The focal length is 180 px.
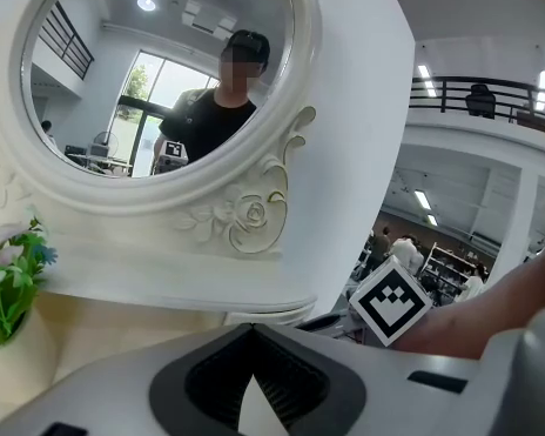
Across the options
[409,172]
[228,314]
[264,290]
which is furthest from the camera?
[409,172]

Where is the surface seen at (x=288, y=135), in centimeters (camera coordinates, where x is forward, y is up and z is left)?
(31.2, 15.0, -3.0)

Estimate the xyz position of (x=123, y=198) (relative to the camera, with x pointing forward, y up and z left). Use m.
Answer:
(0.197, 0.032, 0.202)

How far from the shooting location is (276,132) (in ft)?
0.95

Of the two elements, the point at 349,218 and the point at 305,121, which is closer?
the point at 305,121

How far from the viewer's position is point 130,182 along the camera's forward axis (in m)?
0.20

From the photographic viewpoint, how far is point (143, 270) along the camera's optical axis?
19.6cm

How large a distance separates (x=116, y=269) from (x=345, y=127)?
0.56 metres

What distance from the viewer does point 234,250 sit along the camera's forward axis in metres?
0.33

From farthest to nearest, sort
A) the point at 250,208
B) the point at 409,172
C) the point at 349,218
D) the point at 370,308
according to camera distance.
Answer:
the point at 409,172
the point at 349,218
the point at 250,208
the point at 370,308

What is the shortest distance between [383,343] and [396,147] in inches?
29.11

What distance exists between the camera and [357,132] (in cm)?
46.8

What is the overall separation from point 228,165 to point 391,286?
266 millimetres

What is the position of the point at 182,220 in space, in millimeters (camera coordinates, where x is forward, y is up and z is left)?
(263, -2, 144)

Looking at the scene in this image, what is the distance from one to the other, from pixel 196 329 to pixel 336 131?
52.0 centimetres

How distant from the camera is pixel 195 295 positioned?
0.617 feet

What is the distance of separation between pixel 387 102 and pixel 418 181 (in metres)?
4.14

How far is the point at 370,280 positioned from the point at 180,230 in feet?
0.91

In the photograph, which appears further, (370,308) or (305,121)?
(305,121)

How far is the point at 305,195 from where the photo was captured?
1.398 ft

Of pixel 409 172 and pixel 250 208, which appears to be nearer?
pixel 250 208

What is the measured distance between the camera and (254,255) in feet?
1.16

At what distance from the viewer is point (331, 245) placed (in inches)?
21.46
